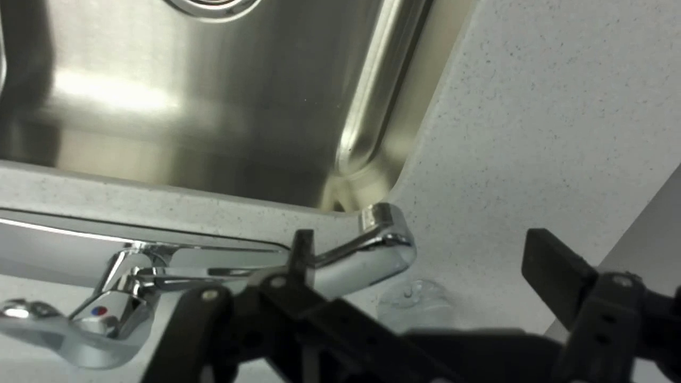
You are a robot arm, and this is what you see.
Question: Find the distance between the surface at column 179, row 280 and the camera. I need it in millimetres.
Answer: About 315 mm.

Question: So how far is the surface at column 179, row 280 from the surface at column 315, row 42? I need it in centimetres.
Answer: About 26.5 cm.

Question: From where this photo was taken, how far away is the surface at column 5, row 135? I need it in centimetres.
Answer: About 35.8 cm.

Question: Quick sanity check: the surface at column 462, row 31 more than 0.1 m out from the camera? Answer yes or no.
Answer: Yes.

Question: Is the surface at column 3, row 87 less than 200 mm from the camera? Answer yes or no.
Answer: No.

